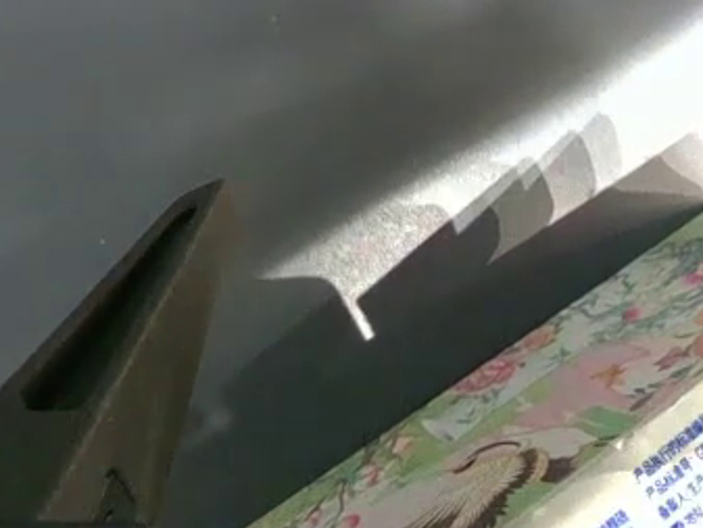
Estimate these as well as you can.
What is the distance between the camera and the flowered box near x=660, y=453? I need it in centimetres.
9.8cm

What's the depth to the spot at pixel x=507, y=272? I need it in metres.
0.164m

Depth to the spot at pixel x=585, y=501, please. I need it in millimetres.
97mm

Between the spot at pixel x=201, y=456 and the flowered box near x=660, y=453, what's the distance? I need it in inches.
3.7in

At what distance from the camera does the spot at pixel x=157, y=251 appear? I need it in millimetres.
109mm

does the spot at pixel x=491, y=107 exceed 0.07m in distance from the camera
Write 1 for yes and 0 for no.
1

